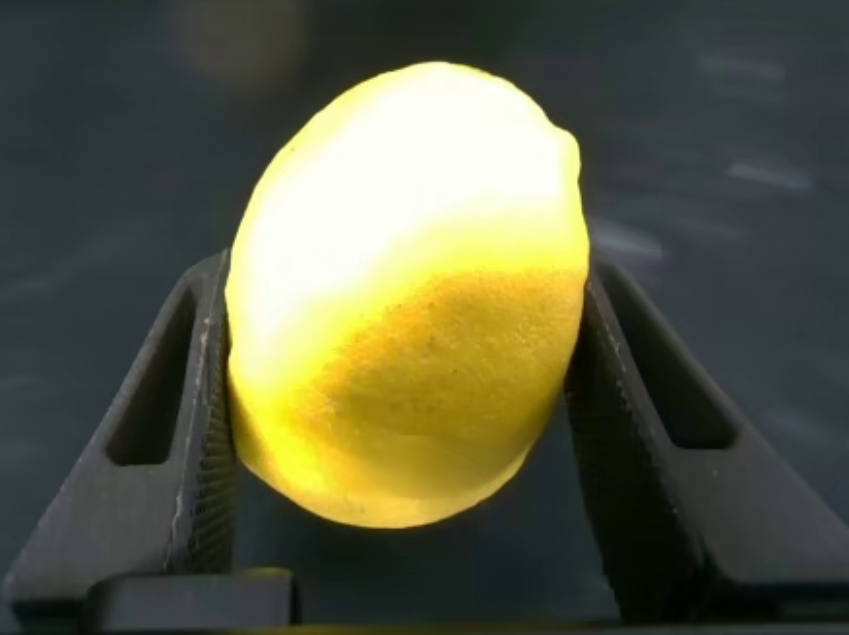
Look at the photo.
Let's figure out how wide the lemon is. In mm, please. Roughly is fine. -> Measured across, the lemon comes to 51 mm.
